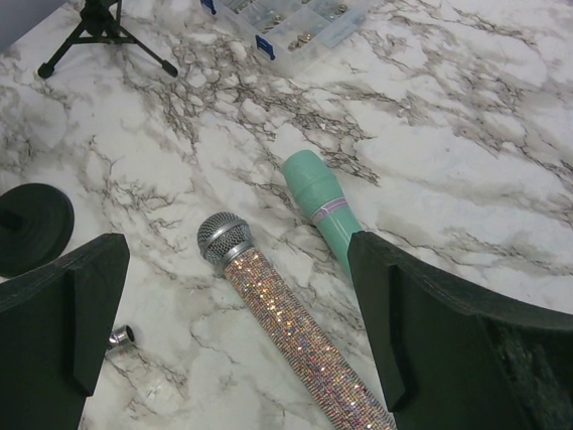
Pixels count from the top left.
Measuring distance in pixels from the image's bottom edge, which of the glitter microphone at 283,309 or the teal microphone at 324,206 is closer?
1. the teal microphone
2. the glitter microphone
2.
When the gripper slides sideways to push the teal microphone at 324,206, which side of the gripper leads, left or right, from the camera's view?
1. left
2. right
2.
